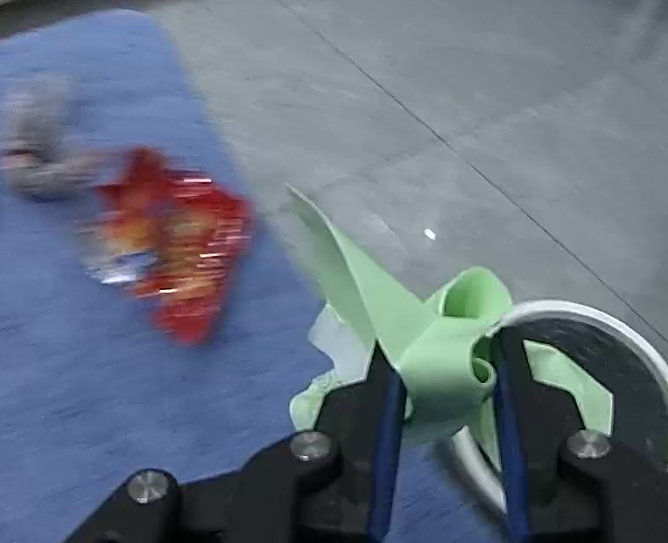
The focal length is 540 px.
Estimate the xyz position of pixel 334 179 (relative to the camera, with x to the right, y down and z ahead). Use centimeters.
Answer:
(-0.2, -16.9, 98.6)

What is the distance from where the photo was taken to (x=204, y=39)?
1.22 metres

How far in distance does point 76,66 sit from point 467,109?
99.2 centimetres

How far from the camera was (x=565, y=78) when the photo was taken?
52.25 inches

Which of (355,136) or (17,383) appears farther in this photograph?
(355,136)

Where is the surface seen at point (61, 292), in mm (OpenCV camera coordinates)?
(-135, 14, 241)

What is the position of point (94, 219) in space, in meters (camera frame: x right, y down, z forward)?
(-0.129, -0.023, 0.267)

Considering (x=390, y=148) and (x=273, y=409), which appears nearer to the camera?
(x=273, y=409)

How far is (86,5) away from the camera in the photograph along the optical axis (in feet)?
4.20

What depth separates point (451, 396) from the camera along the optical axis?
11.0 cm

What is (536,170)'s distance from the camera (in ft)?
3.49

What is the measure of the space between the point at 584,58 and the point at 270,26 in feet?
3.13

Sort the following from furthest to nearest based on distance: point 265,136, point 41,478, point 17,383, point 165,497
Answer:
point 265,136 > point 17,383 > point 41,478 > point 165,497

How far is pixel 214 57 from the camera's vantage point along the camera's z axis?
3.874 ft

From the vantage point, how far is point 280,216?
91.7cm

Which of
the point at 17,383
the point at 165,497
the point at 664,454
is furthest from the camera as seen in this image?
the point at 664,454

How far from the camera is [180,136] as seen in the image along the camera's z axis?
310mm

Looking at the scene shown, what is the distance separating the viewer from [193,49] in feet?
3.91

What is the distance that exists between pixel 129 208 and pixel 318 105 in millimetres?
945

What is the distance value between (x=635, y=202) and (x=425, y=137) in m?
0.49

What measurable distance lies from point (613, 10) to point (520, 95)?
100.3cm

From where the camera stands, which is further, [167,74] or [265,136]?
[265,136]

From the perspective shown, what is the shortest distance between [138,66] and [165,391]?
0.24 metres
